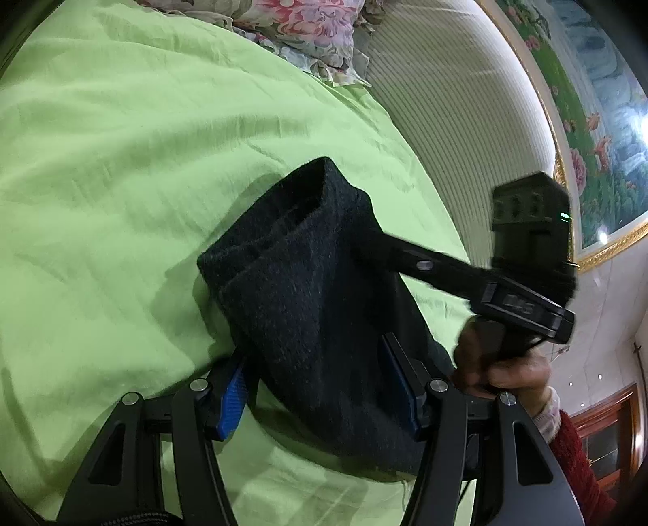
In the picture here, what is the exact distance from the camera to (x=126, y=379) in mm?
62

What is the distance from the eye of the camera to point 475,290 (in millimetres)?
106

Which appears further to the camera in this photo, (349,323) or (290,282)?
(349,323)

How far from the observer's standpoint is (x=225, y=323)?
0.100 meters

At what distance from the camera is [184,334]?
0.280 ft

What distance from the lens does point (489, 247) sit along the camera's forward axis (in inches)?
20.44

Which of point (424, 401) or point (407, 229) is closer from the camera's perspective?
point (424, 401)

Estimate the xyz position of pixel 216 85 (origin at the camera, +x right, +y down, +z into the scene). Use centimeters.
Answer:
(-6.7, -12.2, 12.0)

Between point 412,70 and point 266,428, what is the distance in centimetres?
53.6

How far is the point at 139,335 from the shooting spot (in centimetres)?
7.1

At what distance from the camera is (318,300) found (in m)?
0.103

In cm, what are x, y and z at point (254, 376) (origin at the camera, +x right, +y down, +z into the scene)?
(-2.7, 4.4, 9.6)

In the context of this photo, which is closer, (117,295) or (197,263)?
(117,295)

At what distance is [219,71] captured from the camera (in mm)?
127

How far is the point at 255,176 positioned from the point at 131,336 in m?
0.105

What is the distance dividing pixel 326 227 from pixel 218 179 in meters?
0.060

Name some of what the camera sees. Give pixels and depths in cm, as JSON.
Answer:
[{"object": "green bedsheet", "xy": [121, 182], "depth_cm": 7.2}, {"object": "padded headboard", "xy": [445, 101], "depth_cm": 34.3}, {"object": "dark pants", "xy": [307, 291], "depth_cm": 9.6}]

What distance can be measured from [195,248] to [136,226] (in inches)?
1.11
